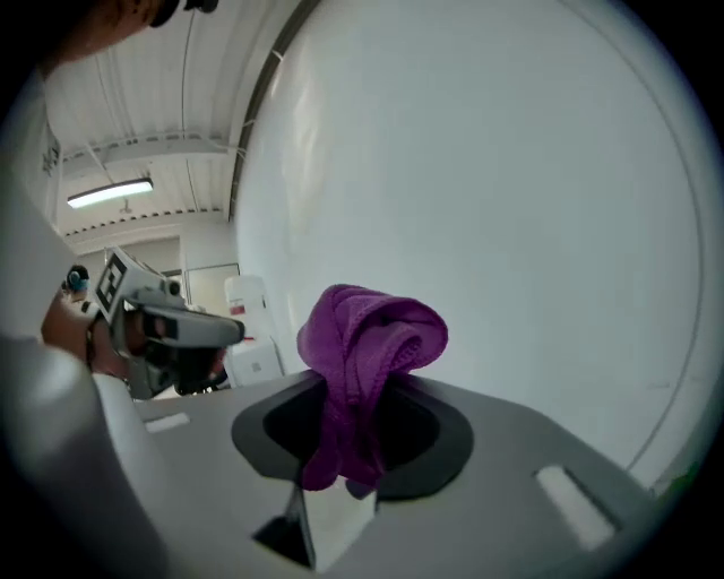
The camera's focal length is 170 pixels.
| line length point column 506, row 360 to the cloth at pixel column 369, row 339 (cm) | 22.0 |
| farther item, point column 506, row 360 vs the cloth at pixel column 369, row 339 | point column 506, row 360 |
| straight-line distance point column 437, row 170 to point column 481, row 291 (cm) | 17.8 |
